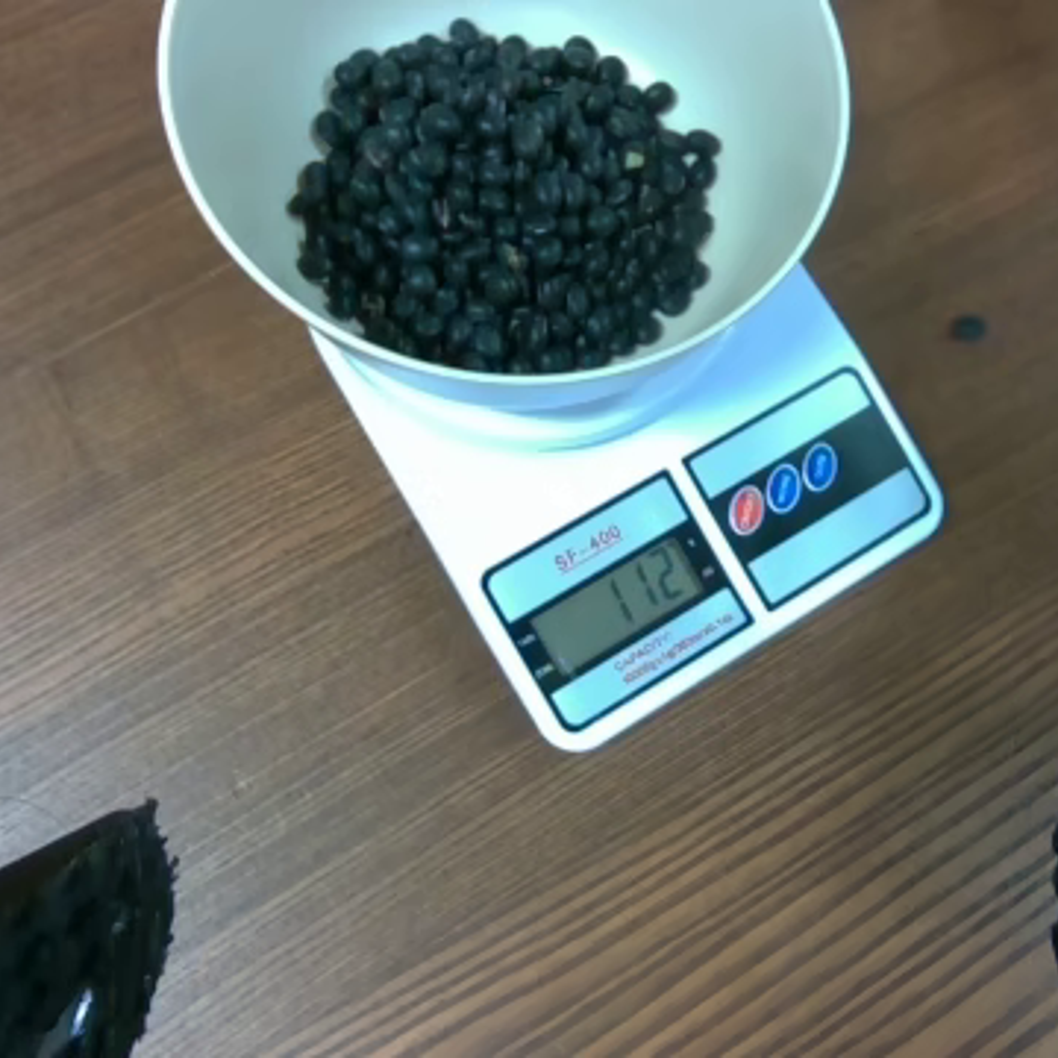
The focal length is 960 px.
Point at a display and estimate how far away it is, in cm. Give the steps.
Position in the image: (615, 606)
Edge pixels: (546, 650), (689, 562)
Size in the image = √((689 - 546)² + (650 - 562)²) = 168 px
Real size ≈ 5.1 cm
Depth = focal length · real size / size in the image = 960 · 5.1 / 168 = 29.1 cm
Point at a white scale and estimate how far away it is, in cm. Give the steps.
Position in the image: (648, 527)
Edge pixels: (437, 551), (836, 320)
Size in the image = √((836 - 437)² + (551 - 320)²) = 461 px
Real size ≈ 15.0 cm
Depth = focal length · real size / size in the image = 960 · 15.0 / 461 = 31.2 cm
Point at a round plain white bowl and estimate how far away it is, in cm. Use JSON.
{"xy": [753, 60], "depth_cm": 27.5}
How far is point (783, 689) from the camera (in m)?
0.313
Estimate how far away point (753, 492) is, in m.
0.303
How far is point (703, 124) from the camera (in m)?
0.299
